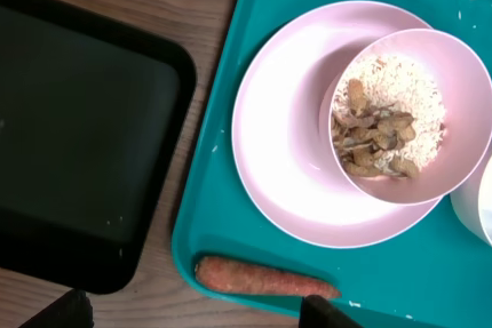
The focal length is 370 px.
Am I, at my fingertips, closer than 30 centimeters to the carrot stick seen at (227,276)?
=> yes
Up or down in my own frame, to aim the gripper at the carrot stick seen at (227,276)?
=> down
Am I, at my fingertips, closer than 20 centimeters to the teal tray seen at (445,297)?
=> no
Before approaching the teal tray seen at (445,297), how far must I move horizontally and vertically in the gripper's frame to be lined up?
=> 22.4 centimeters to the right / 16.9 centimeters down
